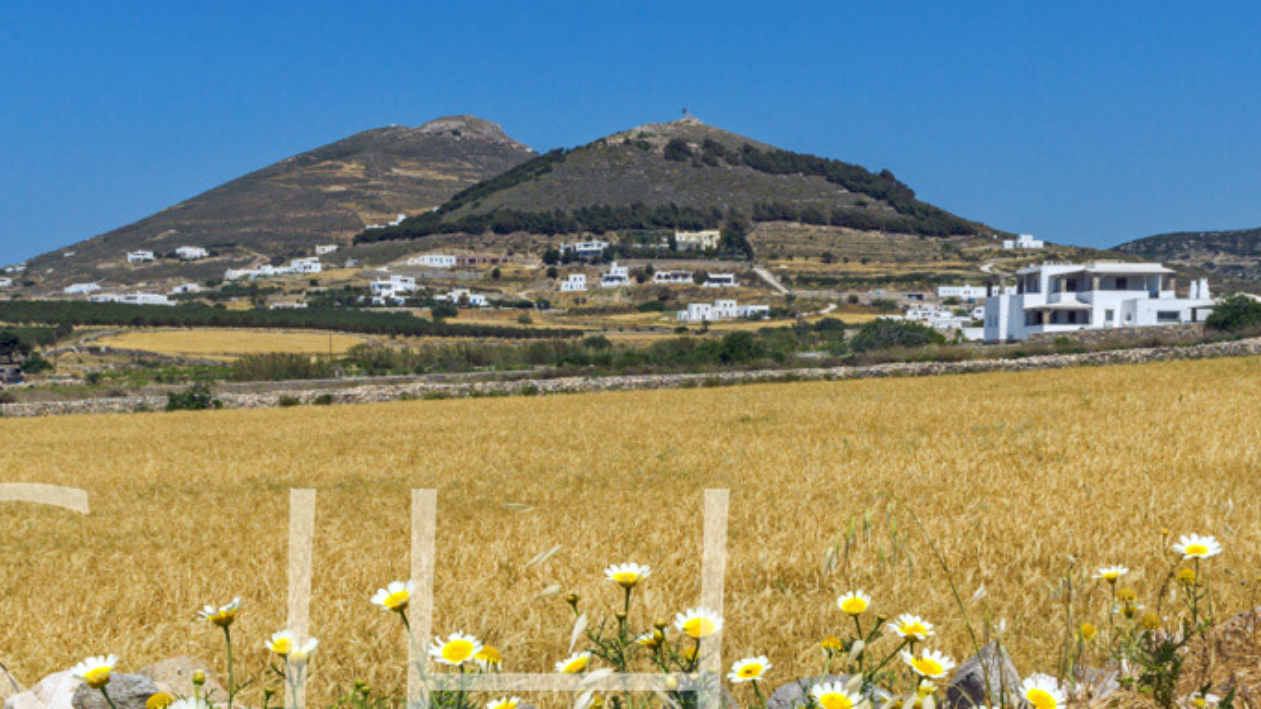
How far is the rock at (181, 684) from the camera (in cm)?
410.2
